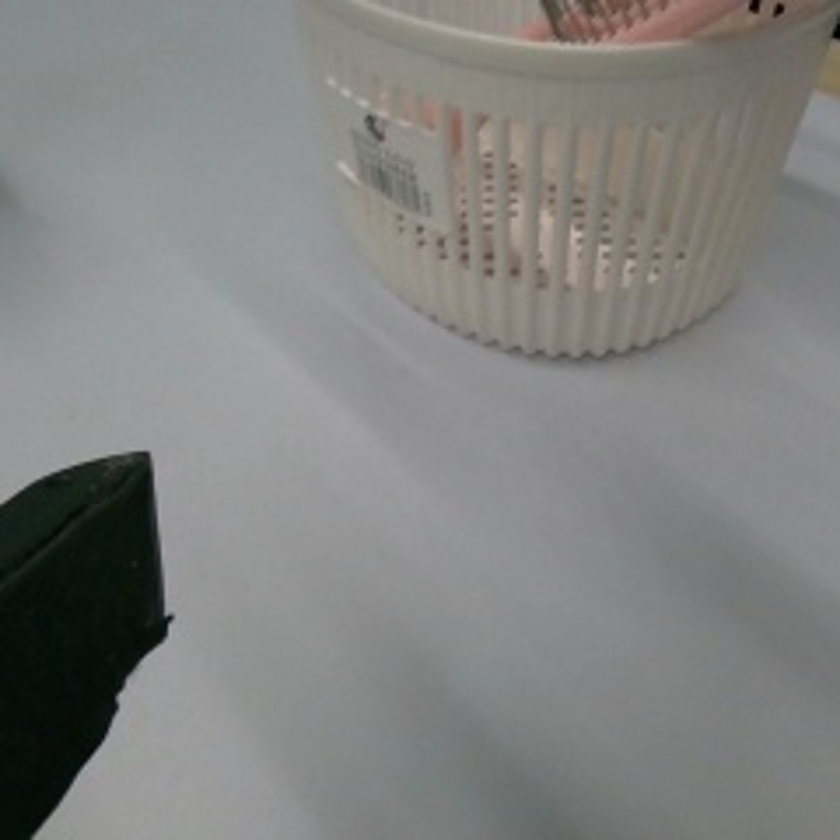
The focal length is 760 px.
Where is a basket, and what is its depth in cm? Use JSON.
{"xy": [554, 169], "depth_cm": 19.4}
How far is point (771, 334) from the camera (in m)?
0.245
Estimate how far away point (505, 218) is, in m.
0.200
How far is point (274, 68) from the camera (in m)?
0.370
